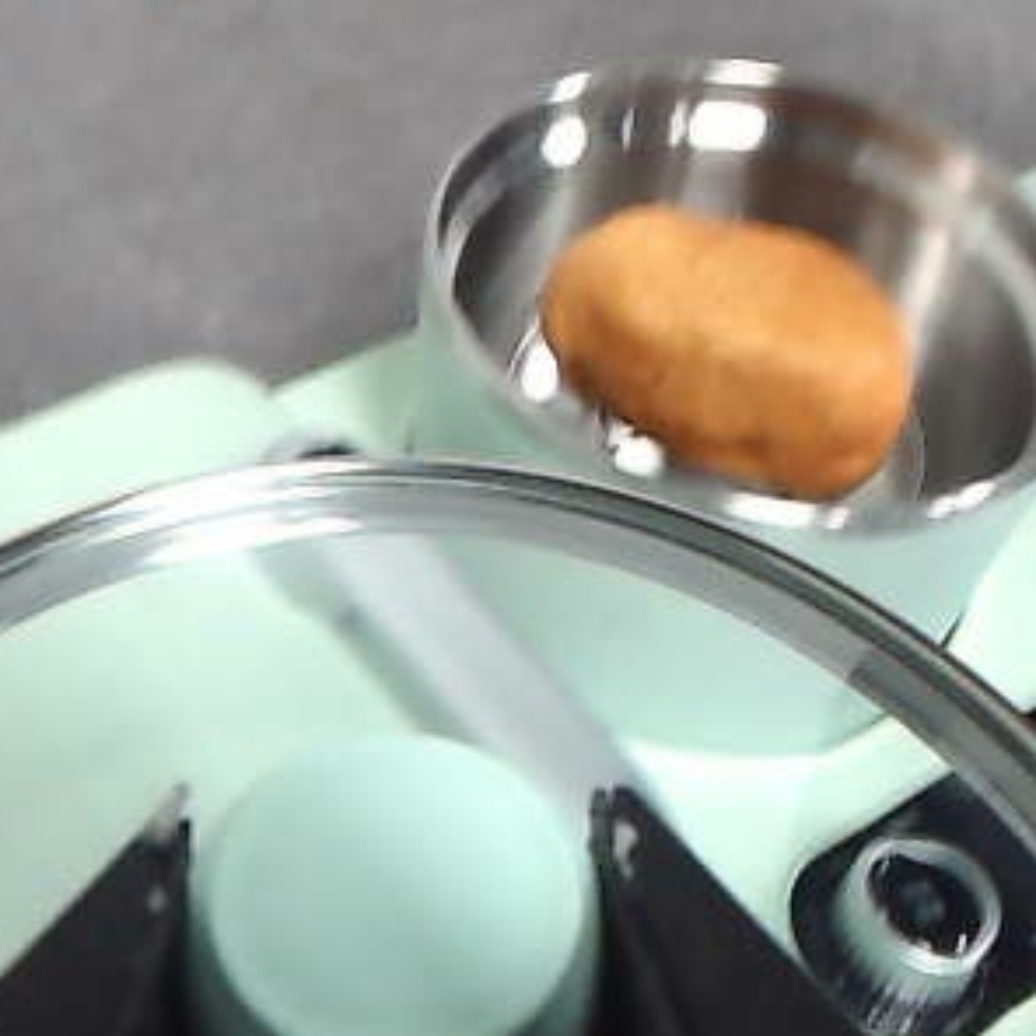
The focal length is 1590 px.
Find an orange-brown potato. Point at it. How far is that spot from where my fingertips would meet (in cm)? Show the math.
Where the fingertips would meet: pixel (406, 855), depth ~ 12.3 cm
Orange-brown potato: pixel (726, 351), depth ~ 36.8 cm
Ahead = object depth - fingertip depth = 36.8 - 12.3 = 24.5 cm
Right of the fingertips ~ 7.6 cm
Down from the fingertips ~ -5.8 cm
Straight-line distance = sqrt(ahead**2 + right**2 + down**2) = sqrt(24.5**2 + 7.6**2 + (-5.8)**2) = 26.3 cm
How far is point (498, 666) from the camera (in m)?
0.31
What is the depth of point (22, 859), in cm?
16.9
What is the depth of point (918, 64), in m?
0.69
